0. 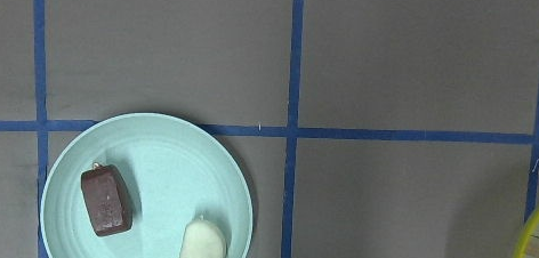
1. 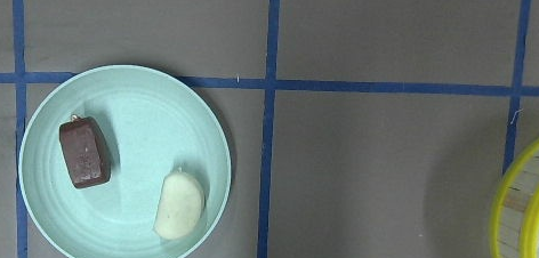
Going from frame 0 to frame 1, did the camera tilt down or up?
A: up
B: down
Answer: B
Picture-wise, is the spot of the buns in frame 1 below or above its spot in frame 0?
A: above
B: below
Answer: A
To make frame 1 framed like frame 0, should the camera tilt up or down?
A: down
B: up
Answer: B
